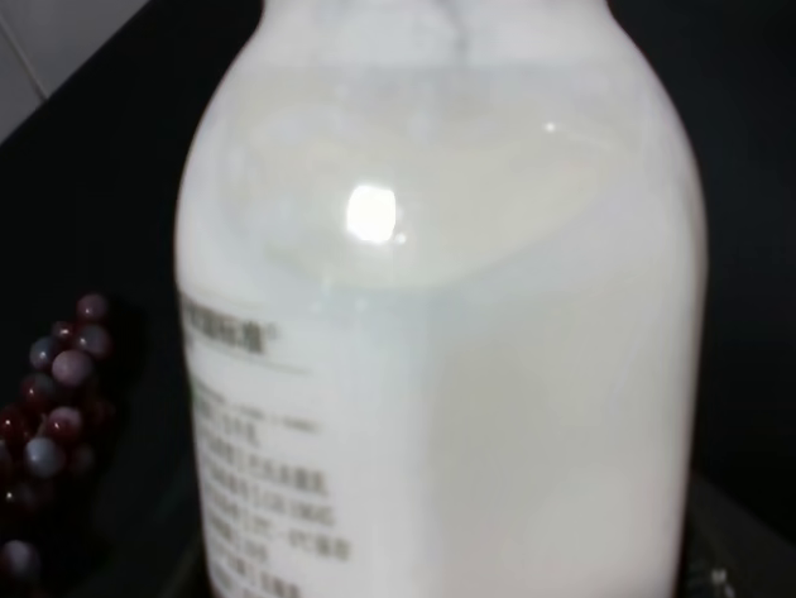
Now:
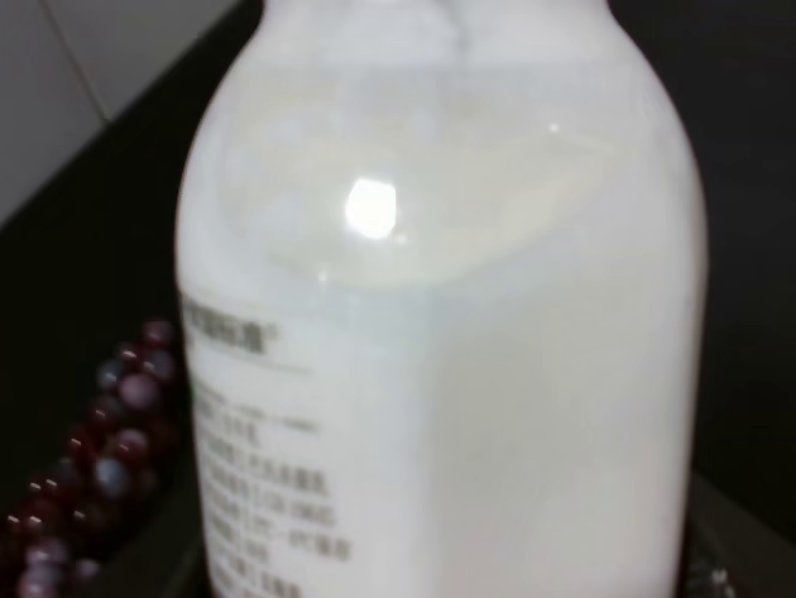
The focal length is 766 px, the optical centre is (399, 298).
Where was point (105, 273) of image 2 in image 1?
[40, 250]
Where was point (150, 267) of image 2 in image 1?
[87, 242]
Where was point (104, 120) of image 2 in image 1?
[42, 98]
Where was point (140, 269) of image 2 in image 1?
[77, 245]
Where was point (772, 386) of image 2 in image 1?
[718, 340]
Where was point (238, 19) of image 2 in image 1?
out of view
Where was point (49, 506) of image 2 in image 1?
out of view
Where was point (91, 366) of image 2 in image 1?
[25, 345]
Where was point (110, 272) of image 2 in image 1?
[46, 249]
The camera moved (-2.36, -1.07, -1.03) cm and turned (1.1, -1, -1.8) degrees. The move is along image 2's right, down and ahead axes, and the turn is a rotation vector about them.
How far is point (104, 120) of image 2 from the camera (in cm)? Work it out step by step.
Match in image 1: (42, 98)
Lens distortion: small
Without the rotation = (42, 98) rotated by (-1.1, 1, 1.8) degrees = (66, 104)
Parallax in x = 66 - 104 = -38 px
Pixels from centre = 66 - 399 = -333 px
Depth = (focal length × move right - pixels from centre × move ahead) / parallax = (766 × (-2.36) - (-333) × (-1.03)) / (-38) = (-1807.76 - 342.99) / (-38) = -2150.75 / (-38) = 56.6 cm
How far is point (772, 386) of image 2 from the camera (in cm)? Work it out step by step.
Match in image 1: (718, 340)
Lens distortion: small
Without the rotation = (718, 340) rotated by (-1.1, 1, 1.8) degrees = (733, 365)
Parallax in x = 733 - 772 = -39 px
Pixels from centre = 733 - 399 = 334 px
Depth = (focal length × move right - pixels from centre × move ahead) / parallax = (766 × (-2.36) - 334 × (-1.03)) / (-39) = (-1807.76 - (-344.02)) / (-39) = -1463.74 / (-39) = 37.5 cm
